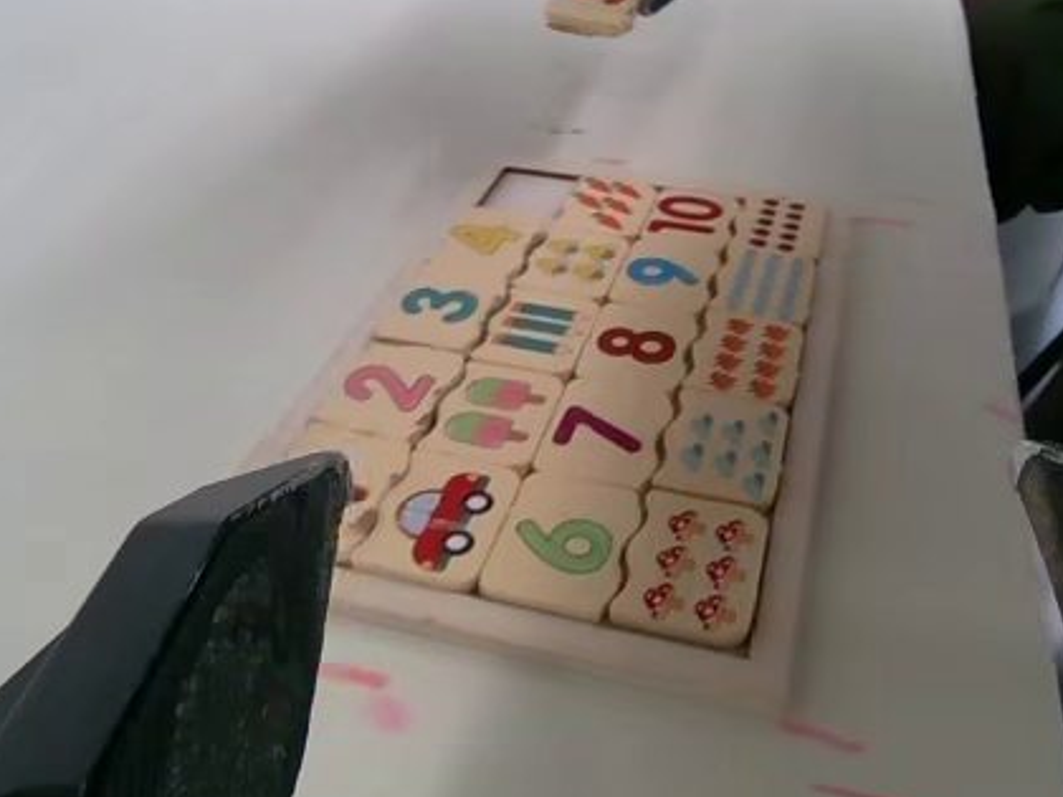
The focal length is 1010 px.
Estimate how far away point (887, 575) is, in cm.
21.7
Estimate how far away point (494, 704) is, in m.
0.19
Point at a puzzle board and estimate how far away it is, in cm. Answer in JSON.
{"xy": [578, 403], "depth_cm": 25.3}
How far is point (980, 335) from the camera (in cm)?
28.8
